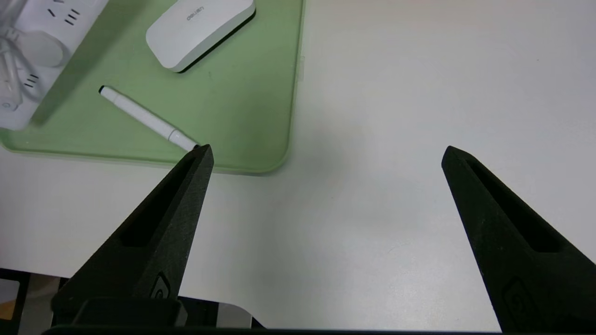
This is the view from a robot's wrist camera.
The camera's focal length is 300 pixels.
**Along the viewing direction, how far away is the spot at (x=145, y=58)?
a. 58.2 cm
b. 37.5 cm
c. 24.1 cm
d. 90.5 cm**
b

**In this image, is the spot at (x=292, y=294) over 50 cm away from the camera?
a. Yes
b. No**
b

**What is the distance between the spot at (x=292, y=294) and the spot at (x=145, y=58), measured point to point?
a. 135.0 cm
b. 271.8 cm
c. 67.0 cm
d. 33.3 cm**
d

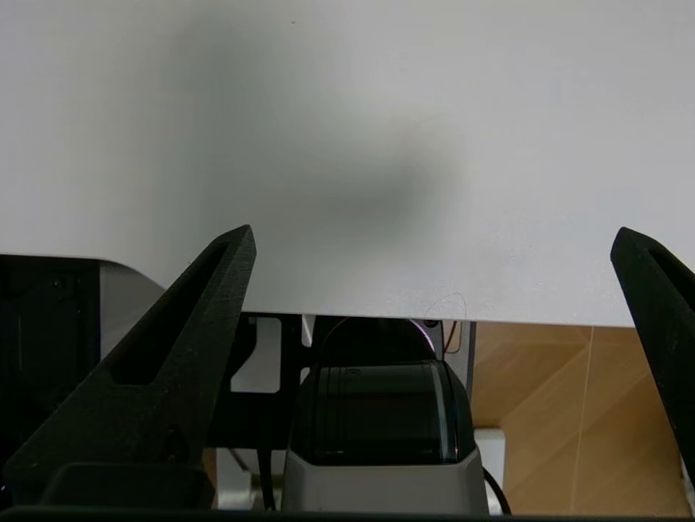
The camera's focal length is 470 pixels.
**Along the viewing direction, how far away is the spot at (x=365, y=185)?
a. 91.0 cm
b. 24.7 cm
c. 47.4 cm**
b

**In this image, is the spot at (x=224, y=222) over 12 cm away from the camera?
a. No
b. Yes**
b

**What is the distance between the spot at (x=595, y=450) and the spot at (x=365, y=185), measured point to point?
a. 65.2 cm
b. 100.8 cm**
b

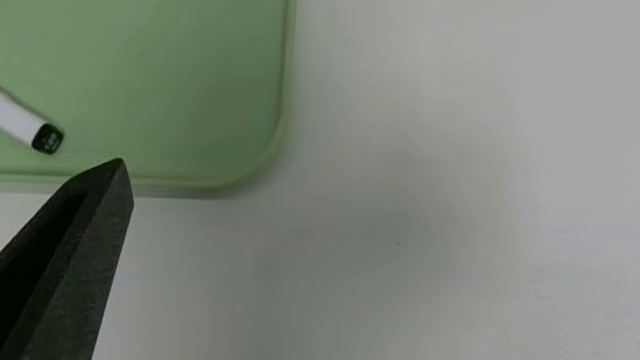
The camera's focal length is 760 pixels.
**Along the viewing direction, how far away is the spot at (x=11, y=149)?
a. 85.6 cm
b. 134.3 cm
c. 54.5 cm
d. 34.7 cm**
d

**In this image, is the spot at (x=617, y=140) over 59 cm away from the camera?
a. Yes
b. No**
b

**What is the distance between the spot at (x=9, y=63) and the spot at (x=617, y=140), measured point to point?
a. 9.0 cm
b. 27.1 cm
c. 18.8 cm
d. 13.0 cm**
b

